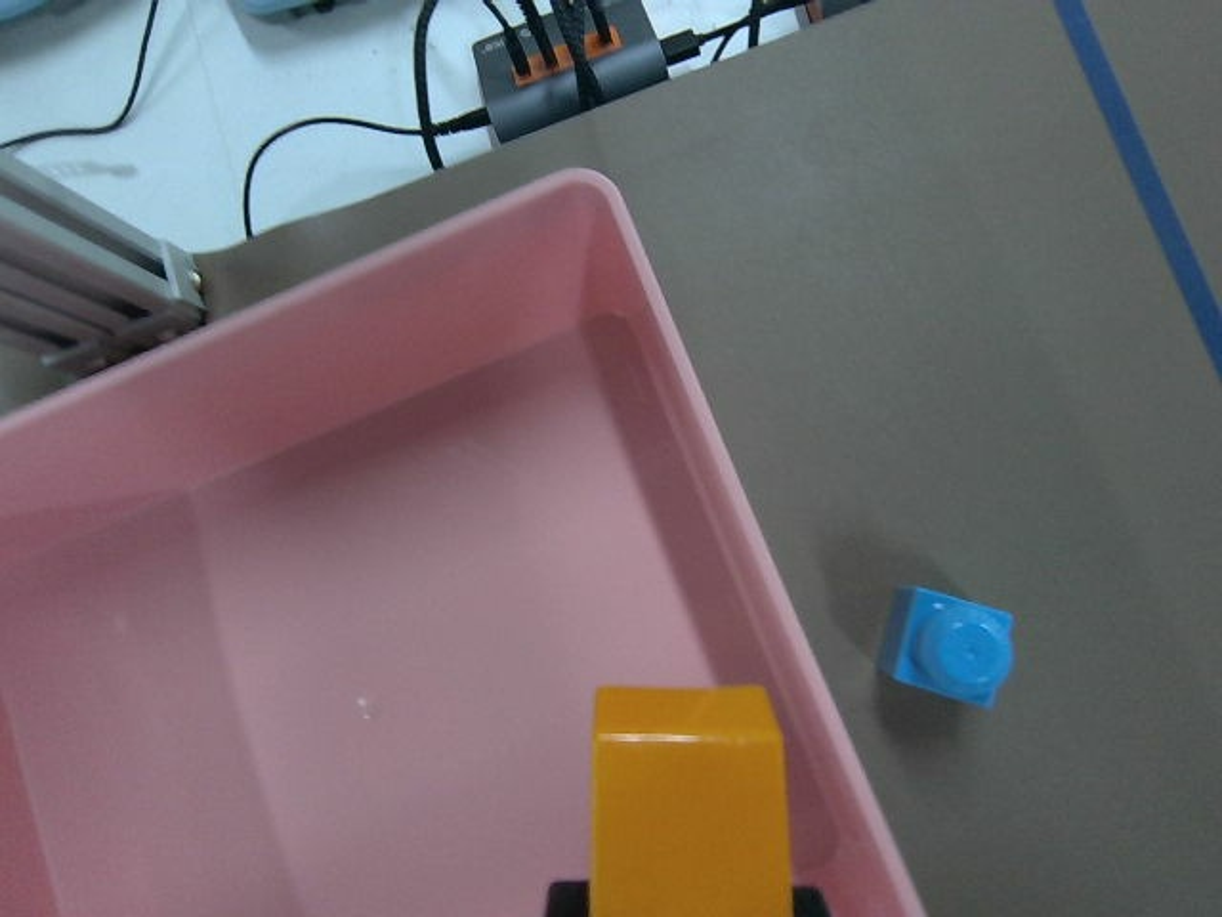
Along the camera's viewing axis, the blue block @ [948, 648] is 267 mm out.
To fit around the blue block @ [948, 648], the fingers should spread 30 mm.
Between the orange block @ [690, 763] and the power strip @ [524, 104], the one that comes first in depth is the orange block.
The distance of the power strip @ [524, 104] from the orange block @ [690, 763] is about 401 mm.
